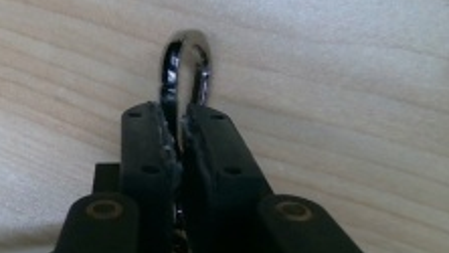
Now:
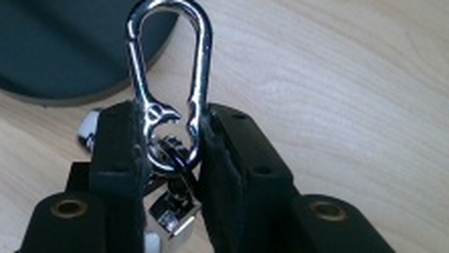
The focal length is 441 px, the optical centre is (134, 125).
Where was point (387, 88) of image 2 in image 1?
out of view
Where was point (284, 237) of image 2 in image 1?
on the gripper
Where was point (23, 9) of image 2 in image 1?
out of view
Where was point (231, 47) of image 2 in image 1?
out of view
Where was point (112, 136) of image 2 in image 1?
on the gripper
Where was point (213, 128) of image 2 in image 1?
on the gripper
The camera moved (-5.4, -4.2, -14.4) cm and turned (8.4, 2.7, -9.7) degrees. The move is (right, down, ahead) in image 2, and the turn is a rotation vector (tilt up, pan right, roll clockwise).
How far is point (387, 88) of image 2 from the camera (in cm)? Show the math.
In image 1: out of view, so can't triangulate
Depth by eye ≈ 27.4 cm
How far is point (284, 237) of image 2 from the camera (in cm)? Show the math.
In image 1: it moves with the camera, so can't triangulate
Depth by eye ≈ 7.5 cm
